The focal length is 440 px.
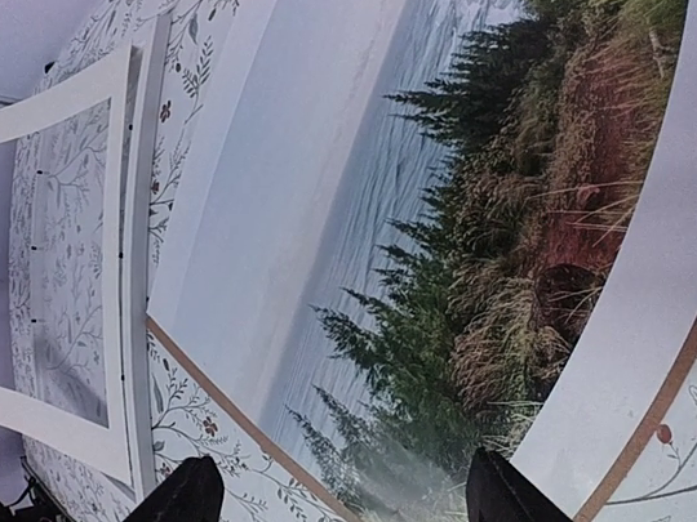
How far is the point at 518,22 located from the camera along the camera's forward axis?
6.13 inches

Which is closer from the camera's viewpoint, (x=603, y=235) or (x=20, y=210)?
(x=603, y=235)

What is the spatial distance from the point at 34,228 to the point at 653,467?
720mm

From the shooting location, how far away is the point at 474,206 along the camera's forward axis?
0.169 metres

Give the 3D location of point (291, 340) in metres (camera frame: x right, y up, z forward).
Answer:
(-0.030, -0.041, 0.224)

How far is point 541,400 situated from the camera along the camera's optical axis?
15.0cm

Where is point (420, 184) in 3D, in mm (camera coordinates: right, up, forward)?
(30, 32, 183)

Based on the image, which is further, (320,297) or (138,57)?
(138,57)

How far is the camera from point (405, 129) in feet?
0.613

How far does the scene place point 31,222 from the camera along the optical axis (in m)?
0.550

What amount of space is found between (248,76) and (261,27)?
0.034 metres

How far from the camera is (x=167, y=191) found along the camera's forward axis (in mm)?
303

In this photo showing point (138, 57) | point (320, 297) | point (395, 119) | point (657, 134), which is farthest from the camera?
point (138, 57)

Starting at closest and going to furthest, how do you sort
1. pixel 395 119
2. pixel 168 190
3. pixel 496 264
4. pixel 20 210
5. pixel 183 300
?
pixel 496 264 < pixel 395 119 < pixel 183 300 < pixel 168 190 < pixel 20 210

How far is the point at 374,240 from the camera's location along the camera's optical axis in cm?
19.5

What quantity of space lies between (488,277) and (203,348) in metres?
0.185

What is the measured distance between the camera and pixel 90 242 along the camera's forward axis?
1.271 feet

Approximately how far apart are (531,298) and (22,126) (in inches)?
25.41

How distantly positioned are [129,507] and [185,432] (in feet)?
0.548

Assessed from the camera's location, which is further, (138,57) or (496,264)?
(138,57)

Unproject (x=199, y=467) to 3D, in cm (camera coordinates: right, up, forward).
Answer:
(-3.3, -4.7, 8.8)

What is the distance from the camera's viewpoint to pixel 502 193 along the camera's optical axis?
0.162 meters

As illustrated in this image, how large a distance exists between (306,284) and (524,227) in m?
0.109
